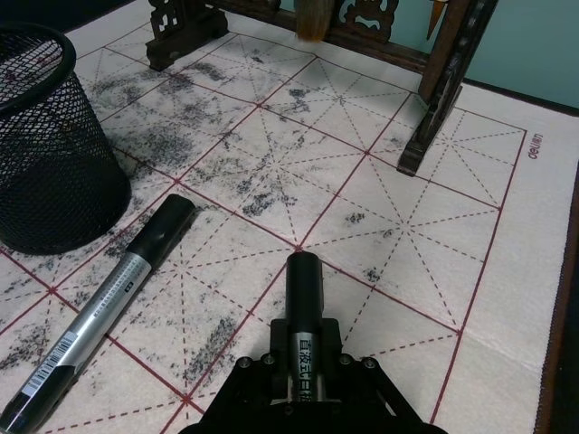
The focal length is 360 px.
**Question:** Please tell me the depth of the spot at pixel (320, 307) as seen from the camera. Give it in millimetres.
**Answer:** 164 mm, roughly.

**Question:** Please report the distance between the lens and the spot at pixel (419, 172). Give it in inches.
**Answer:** It's about 10.1 in away.

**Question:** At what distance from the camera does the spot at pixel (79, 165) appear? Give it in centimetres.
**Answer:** Close to 18.6 cm.

